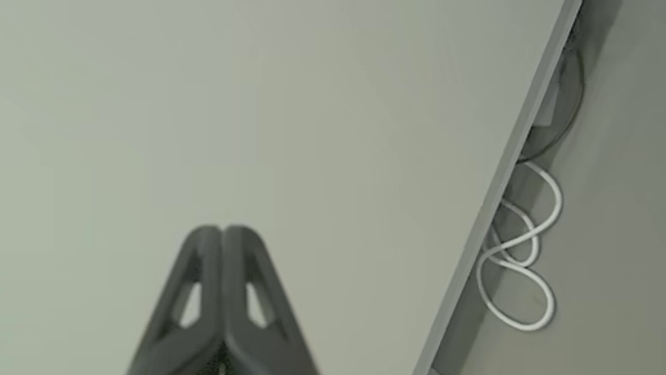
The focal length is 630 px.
- Work out how far the spot at [75, 165] is from the camera's viewpoint. Use inches. Answer in a sentence.
- That's 25.6 inches.
- the depth at the spot at [28, 176] in inches? Tell me briefly.
- Roughly 25.3 inches from the viewpoint.
- Are the camera and the spot at [114, 243] more than 20 inches apart?
- yes
- For my depth test, please say which of the spot at [633, 193] and the spot at [429, 362] is the farther object. Answer in a sentence.
- The spot at [429, 362] is the farther one.
